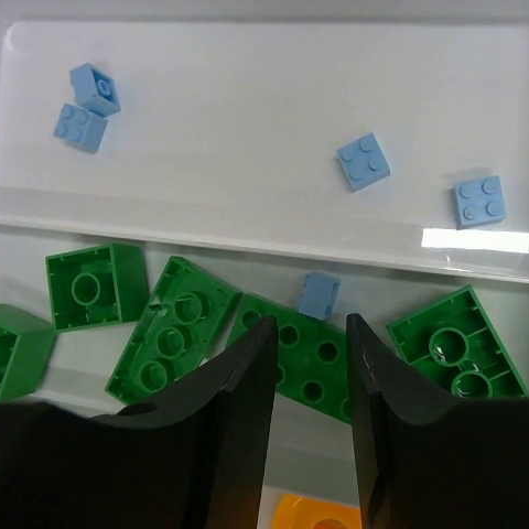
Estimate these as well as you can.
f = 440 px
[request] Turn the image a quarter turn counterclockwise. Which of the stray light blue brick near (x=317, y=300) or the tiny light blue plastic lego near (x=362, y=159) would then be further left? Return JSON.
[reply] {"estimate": "the tiny light blue plastic lego"}
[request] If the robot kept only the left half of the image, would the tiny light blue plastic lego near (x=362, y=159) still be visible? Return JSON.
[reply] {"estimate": "no"}
